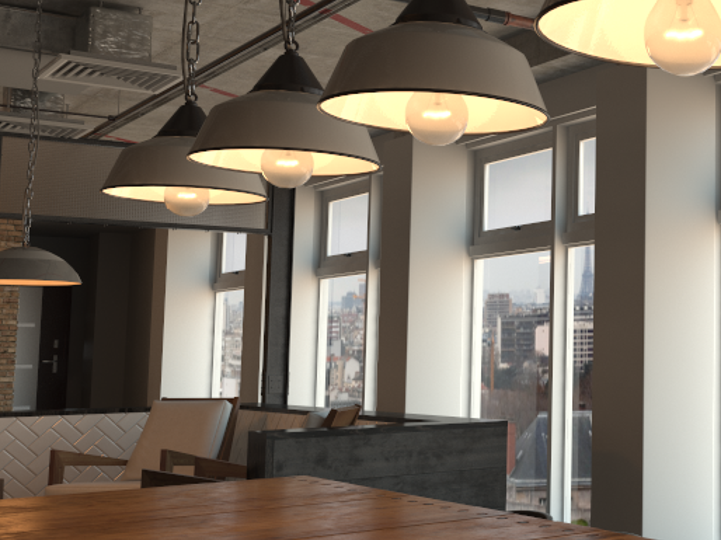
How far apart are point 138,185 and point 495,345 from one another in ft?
17.8

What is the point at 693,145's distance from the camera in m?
5.96

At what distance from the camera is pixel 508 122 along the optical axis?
2.13 m

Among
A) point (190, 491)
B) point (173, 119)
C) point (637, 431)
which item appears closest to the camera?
point (173, 119)

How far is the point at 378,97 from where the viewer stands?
84.7 inches

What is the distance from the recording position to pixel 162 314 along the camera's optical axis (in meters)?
13.6

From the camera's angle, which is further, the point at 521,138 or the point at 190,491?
the point at 521,138

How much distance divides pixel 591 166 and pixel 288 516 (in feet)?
15.5

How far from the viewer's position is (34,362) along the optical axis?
16.8m

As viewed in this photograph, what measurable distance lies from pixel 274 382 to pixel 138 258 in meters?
6.19

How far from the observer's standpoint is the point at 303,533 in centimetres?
271

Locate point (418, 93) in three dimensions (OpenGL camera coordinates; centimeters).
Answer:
(9, 28, -199)

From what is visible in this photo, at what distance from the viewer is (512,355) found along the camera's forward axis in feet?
26.5

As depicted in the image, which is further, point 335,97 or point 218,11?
point 218,11

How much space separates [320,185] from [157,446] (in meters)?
3.42

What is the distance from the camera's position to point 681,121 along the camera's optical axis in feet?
19.5

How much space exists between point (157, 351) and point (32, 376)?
3.59 meters

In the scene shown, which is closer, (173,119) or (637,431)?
(173,119)

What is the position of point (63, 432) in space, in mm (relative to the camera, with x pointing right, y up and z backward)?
(-1746, -1038, -8856)

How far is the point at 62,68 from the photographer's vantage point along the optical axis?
765 cm

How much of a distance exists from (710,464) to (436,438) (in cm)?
136

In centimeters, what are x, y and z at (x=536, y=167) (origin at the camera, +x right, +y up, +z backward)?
(109, 68, -795)

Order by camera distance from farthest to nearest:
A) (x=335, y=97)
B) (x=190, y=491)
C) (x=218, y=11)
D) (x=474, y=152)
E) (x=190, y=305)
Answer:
(x=190, y=305)
(x=474, y=152)
(x=218, y=11)
(x=190, y=491)
(x=335, y=97)
